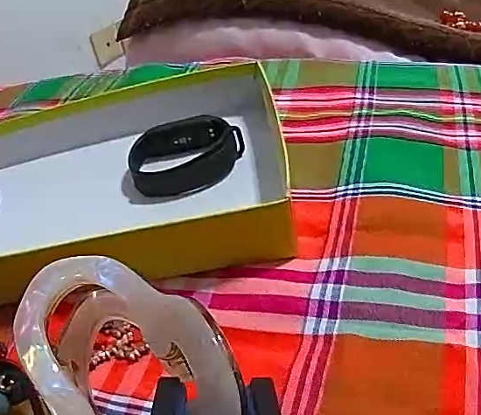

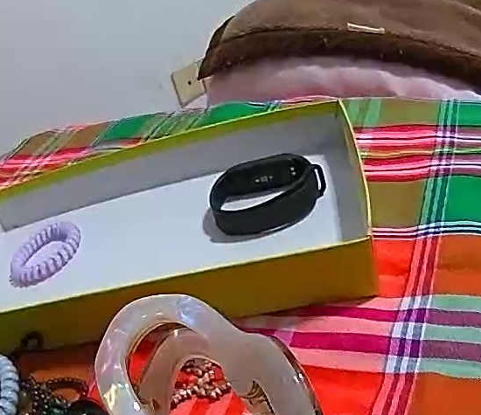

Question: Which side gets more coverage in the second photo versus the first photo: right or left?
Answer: left

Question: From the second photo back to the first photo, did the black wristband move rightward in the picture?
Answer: no

